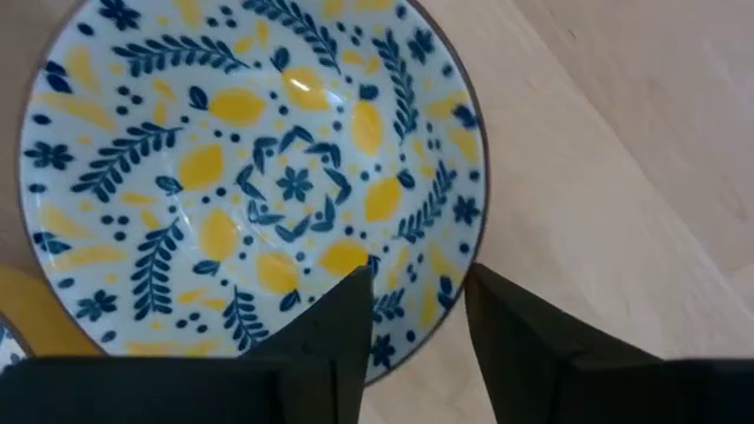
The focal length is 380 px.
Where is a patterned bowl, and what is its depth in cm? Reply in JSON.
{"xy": [252, 134], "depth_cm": 13.8}
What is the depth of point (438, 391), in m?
0.149
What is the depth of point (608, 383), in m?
0.048
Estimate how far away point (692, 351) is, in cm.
14.1
